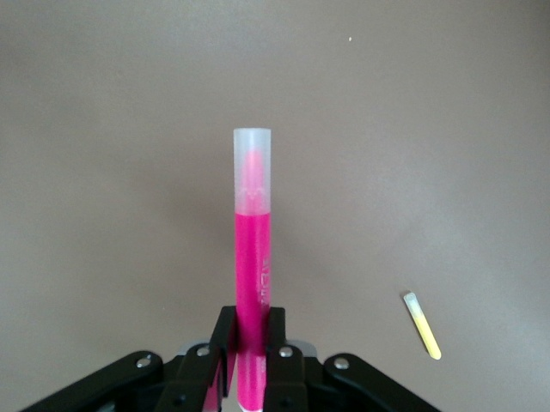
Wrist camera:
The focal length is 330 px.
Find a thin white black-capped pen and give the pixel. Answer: thin white black-capped pen not found
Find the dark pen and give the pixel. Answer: can't see any dark pen
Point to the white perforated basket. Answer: not in the image
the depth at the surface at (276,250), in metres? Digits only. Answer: 0.386
